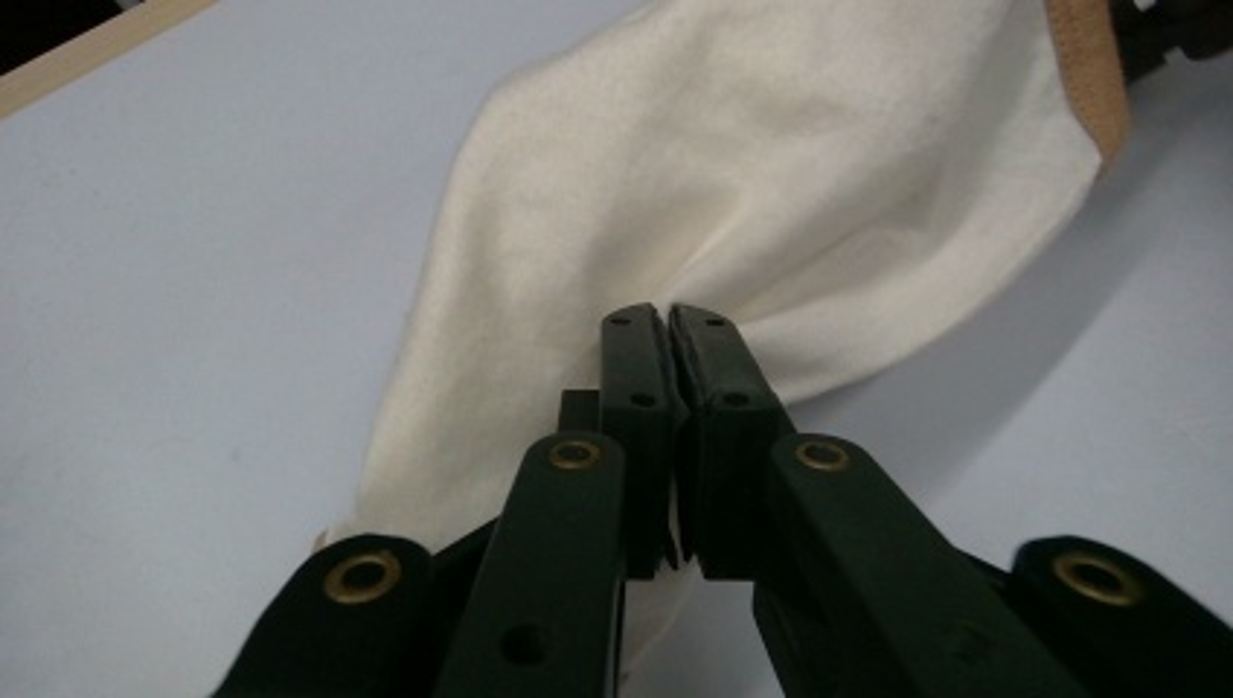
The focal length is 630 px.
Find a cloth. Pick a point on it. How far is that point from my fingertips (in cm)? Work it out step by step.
Where the fingertips would meet: at (670, 390), depth ≈ 11.4 cm
Cloth: at (804, 167), depth ≈ 10.6 cm
Forward = object depth - fingertip depth = 10.6 - 11.4 = -0.8 cm
Right of the fingertips ≈ 2.2 cm
Down from the fingertips ≈ -3.8 cm
Distance = √(forward² + right² + down²) = √((-0.8)² + 2.2² + (-3.8)²) = 4.5 cm
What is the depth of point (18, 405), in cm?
17.9
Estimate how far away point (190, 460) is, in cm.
16.1
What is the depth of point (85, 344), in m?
0.187
